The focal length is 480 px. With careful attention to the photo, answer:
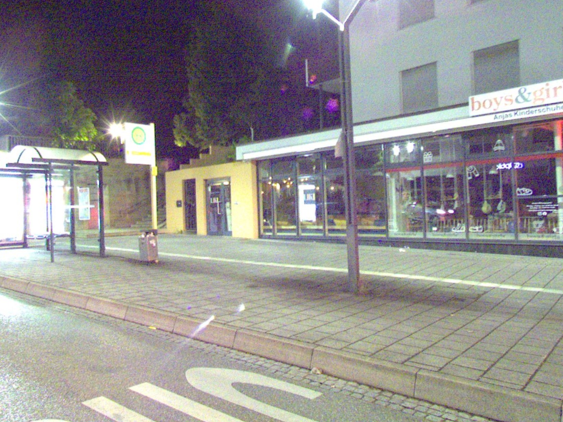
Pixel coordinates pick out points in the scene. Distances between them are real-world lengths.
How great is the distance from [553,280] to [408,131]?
5.35m

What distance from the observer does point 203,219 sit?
18.8 metres

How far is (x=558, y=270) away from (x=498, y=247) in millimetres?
2501

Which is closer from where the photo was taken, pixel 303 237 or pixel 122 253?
pixel 122 253

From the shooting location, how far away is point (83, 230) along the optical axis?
2195 centimetres

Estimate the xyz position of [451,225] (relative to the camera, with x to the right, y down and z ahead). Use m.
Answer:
(5.14, 0.42, 14.93)

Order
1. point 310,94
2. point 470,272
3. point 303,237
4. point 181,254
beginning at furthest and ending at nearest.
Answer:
point 310,94, point 303,237, point 181,254, point 470,272

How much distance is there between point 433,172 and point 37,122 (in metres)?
26.3

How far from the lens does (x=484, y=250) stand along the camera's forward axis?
11817 mm

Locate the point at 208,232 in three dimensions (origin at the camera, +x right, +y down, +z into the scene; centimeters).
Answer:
(-287, 83, 1862)

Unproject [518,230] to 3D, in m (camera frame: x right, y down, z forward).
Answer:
(5.42, 0.42, 11.44)

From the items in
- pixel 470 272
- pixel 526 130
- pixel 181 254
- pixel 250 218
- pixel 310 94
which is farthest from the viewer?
pixel 310 94

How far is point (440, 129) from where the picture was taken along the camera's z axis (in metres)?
11.8

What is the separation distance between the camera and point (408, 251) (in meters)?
12.2

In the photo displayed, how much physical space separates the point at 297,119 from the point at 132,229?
10.2 m

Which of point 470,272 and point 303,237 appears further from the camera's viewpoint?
point 303,237

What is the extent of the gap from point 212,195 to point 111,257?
705cm

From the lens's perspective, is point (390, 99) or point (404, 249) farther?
point (390, 99)

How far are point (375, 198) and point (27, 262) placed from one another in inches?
526

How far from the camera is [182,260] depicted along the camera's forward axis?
11740 millimetres

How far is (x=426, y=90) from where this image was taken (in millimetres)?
16441

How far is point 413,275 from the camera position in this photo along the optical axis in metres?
8.85

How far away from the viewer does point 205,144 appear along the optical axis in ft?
111
